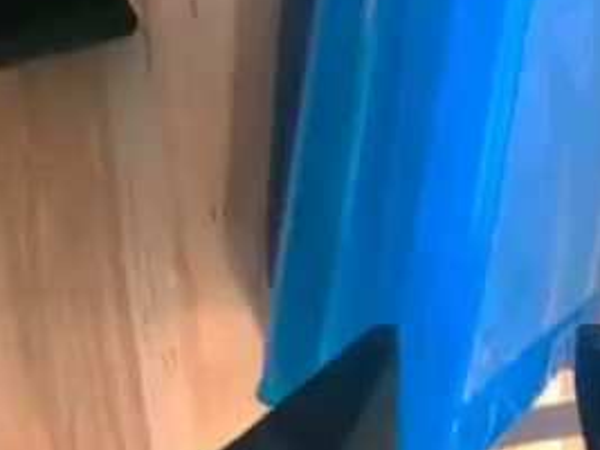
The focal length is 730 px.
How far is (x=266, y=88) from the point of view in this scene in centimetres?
20.8

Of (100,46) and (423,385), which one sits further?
(100,46)

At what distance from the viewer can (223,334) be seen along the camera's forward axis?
0.727 feet

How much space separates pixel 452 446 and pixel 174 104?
0.128 metres

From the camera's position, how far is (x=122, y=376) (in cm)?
21.5

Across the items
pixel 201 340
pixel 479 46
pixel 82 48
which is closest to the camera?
pixel 479 46

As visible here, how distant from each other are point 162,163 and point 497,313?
0.390 feet

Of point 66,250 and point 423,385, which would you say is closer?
point 423,385

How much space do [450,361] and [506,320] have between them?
0.048 feet

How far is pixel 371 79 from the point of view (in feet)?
0.362

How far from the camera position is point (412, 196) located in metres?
0.108

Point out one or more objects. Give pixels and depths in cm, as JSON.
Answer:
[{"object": "blue cases", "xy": [468, 113], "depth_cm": 10.3}]

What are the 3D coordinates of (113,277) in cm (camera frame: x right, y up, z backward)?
(-4.9, -1.4, -20.8)

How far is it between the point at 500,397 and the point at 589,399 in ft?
0.094

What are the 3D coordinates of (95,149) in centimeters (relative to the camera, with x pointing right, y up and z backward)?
(-5.1, 1.9, -19.9)

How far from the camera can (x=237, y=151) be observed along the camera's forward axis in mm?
209

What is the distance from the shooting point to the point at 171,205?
0.208 metres

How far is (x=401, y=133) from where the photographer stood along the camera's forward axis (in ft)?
0.355
